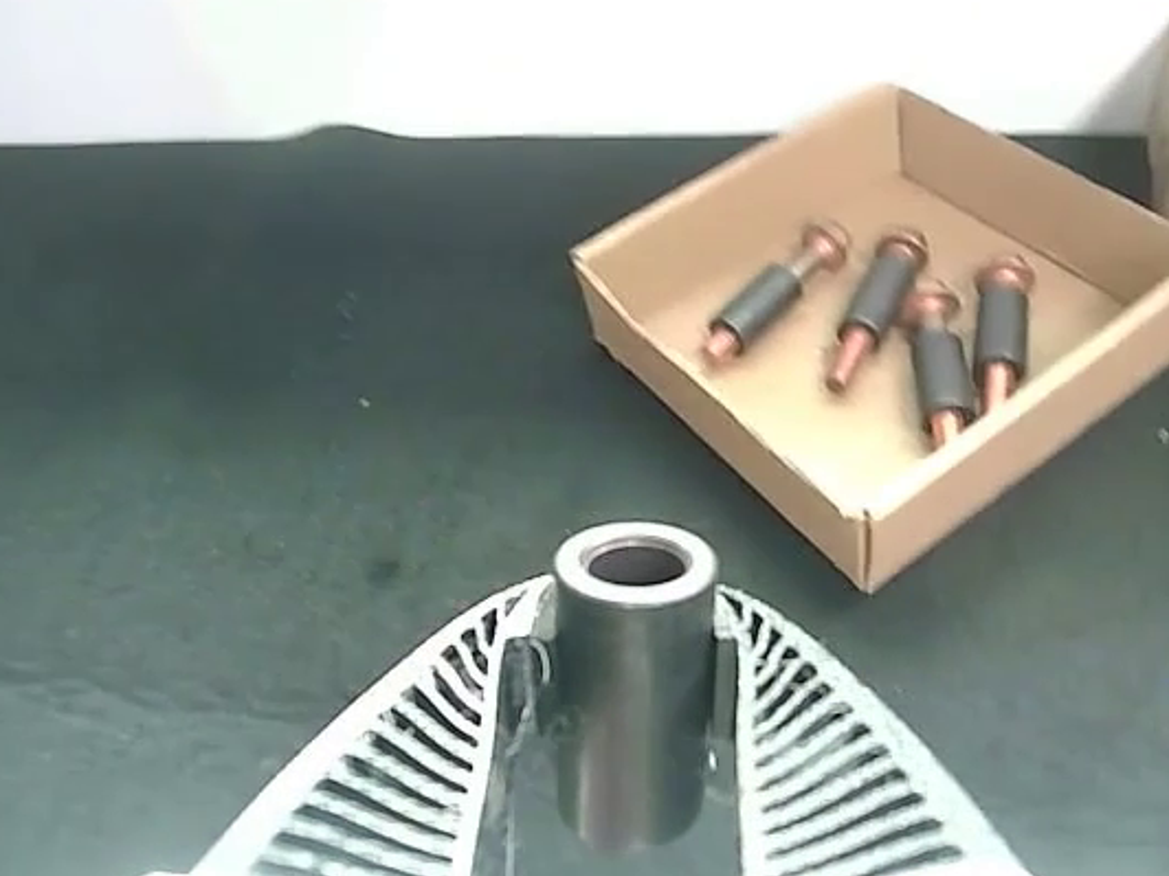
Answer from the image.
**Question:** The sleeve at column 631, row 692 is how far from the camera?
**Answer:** approximately 4.7 in

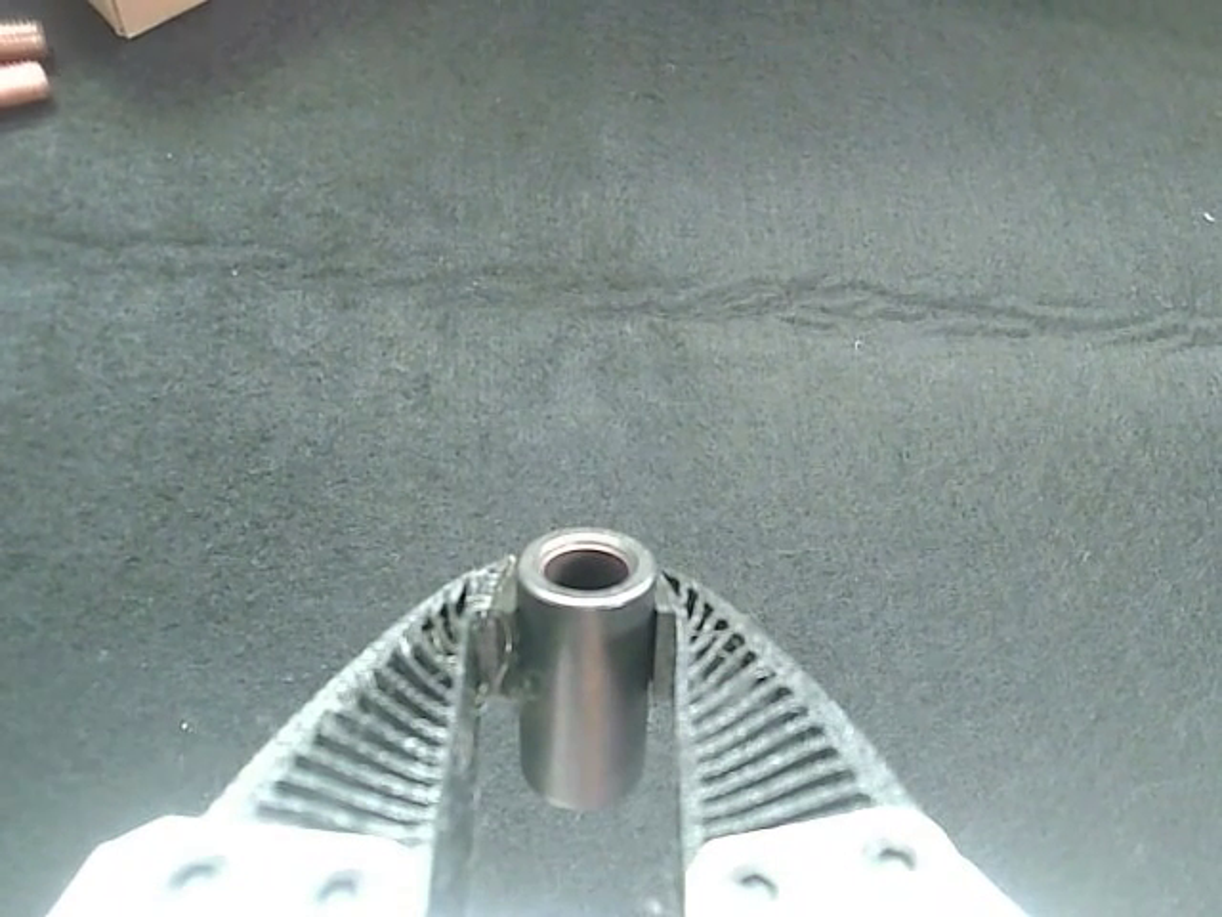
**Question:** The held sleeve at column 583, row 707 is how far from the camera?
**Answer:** approximately 4.8 in

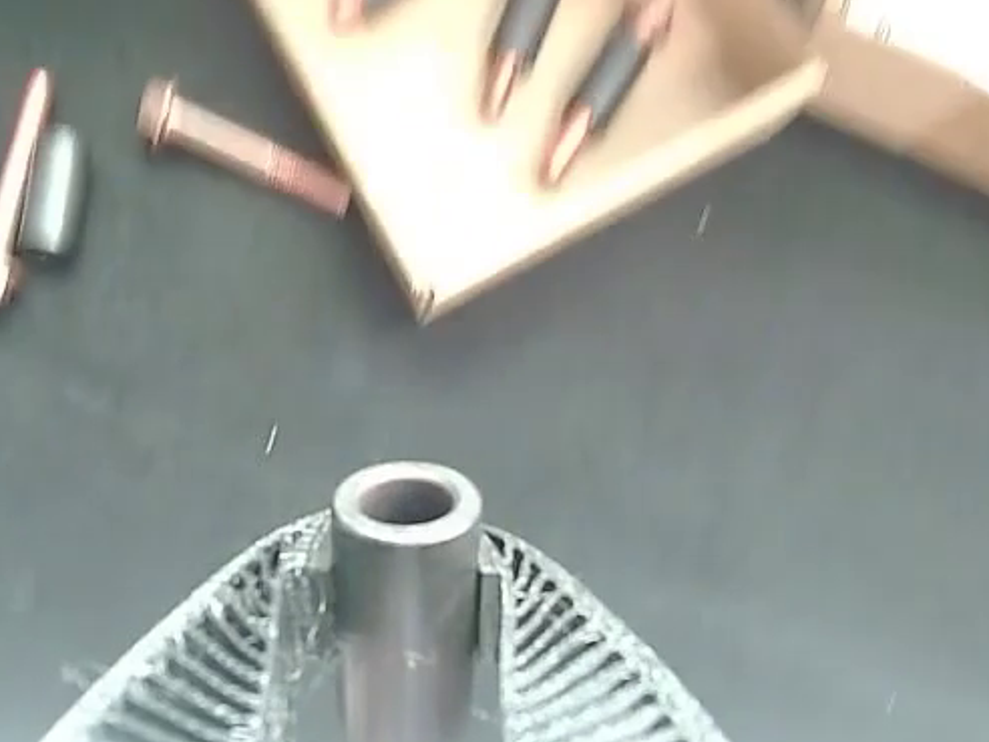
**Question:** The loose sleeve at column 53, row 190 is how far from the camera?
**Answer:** approximately 11.7 in

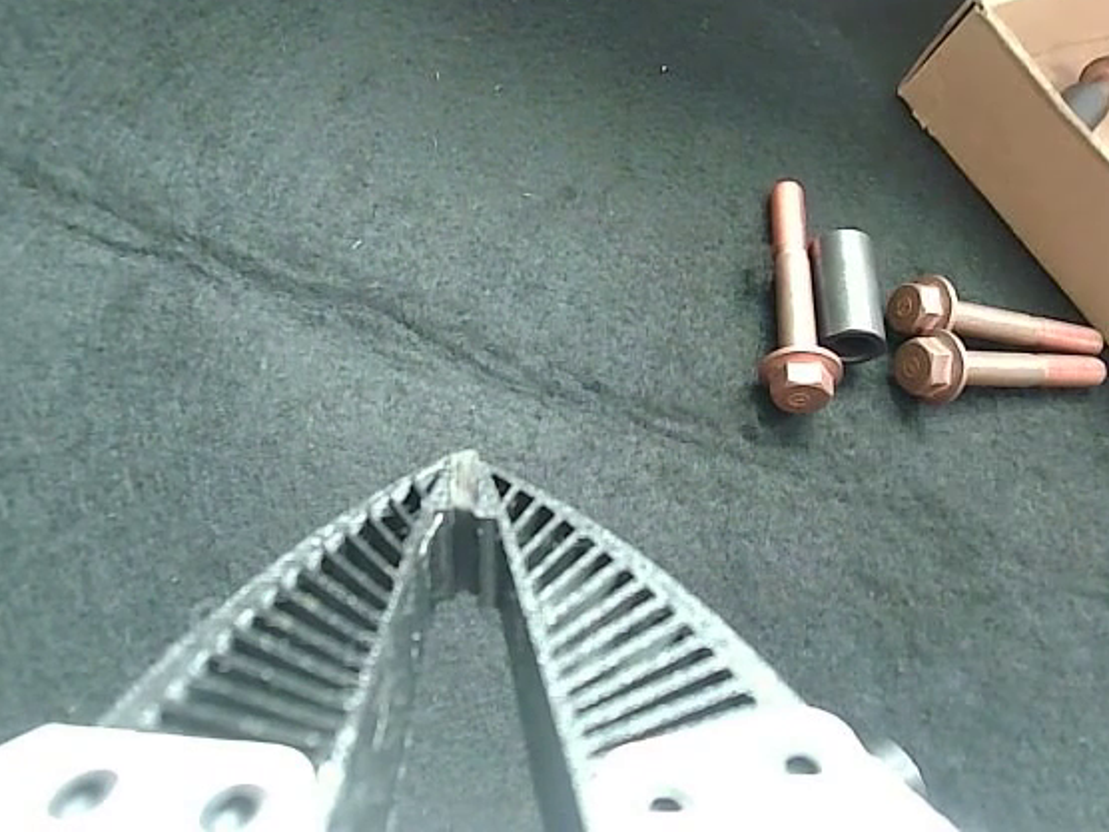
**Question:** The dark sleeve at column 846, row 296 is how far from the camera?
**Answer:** approximately 9.3 in

